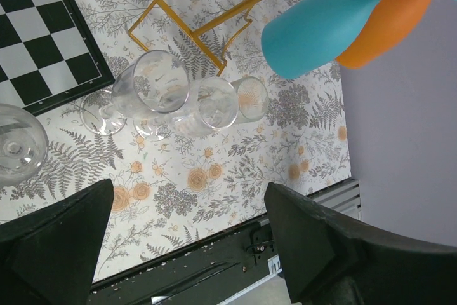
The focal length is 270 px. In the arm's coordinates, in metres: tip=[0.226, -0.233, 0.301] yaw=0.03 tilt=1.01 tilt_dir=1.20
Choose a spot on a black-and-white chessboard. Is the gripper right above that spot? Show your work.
Black-and-white chessboard: pixel (11, 53)
Going straight down, the gripper lands at: (86, 172)
Offset right in the image ≈ -0.094 m
Offset up in the image ≈ 0.148 m
Image right, in the arm's axes = (cos(yaw), sin(yaw)) = (cos(0.03), sin(0.03)) = (1.000, 0.030)
Image up, in the arm's axes = (-sin(yaw), cos(yaw)) = (-0.030, 1.000)
Move = offset right * image right + offset up * image up = -0.094 * (1.000, 0.030) + 0.148 * (-0.030, 1.000) = (-0.098, 0.145) m
Target = tip + move = (0.226, -0.233) + (-0.098, 0.145) = (0.128, -0.088) m
Length of the move = sqrt((-0.098)^2 + 0.145^2) = 0.175 m
Lined up (within 0.02 m)? 0.175 >= 0.02, so no
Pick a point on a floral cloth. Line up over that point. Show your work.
Floral cloth: pixel (191, 181)
Going straight down, the gripper lands at: (86, 172)
Offset right in the image ≈ 0.177 m
Offset up in the image ≈ -0.020 m
Image right, in the arm's axes = (cos(yaw), sin(yaw)) = (cos(0.03), sin(0.03)) = (1.000, 0.030)
Image up, in the arm's axes = (-sin(yaw), cos(yaw)) = (-0.030, 1.000)
Move = offset right * image right + offset up * image up = 0.177 * (1.000, 0.030) + (-0.020) * (-0.030, 1.000) = (0.178, -0.015) m
Target = tip + move = (0.226, -0.233) + (0.178, -0.015) = (0.404, -0.248) m
Length of the move = sqrt(0.178^2 + (-0.015)^2) = 0.179 m
Lined up to begin with (within 0.02 m)? 0.179 >= 0.02, so no
